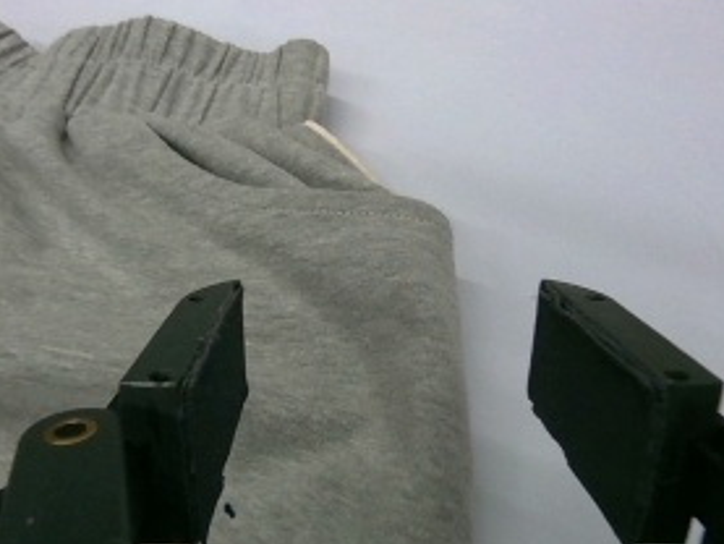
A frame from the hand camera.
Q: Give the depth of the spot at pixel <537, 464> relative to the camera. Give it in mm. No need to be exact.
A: 142
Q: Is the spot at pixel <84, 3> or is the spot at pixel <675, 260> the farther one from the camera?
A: spot at pixel <84, 3>
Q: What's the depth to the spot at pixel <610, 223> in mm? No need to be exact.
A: 184
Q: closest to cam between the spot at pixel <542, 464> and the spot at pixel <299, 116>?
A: spot at pixel <542, 464>
